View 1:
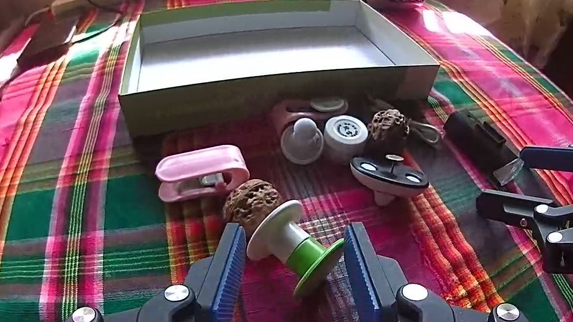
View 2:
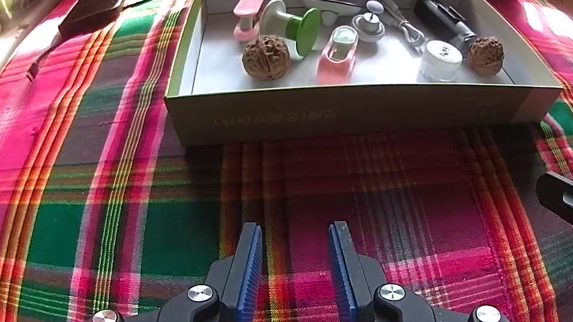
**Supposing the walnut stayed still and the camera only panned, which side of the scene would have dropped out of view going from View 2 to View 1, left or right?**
right

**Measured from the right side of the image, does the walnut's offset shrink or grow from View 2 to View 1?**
shrink

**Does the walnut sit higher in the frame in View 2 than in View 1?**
yes

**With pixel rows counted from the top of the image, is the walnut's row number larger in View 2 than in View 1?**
no

